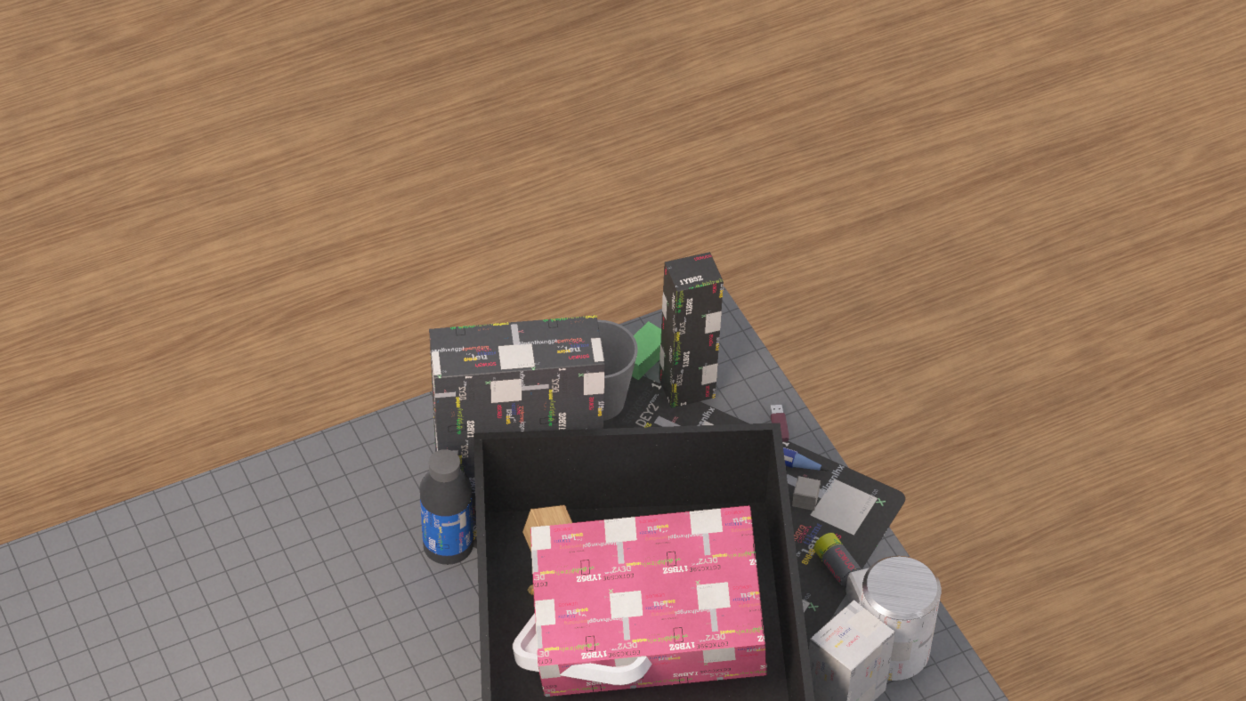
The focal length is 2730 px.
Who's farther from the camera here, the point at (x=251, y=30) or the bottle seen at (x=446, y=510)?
the point at (x=251, y=30)
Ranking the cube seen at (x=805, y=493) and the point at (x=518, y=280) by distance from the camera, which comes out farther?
the point at (x=518, y=280)
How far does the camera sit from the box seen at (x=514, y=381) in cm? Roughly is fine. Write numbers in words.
two hundred sixty-one centimetres
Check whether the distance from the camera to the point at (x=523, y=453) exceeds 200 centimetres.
yes
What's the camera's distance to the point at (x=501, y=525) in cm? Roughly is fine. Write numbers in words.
two hundred seventy-three centimetres
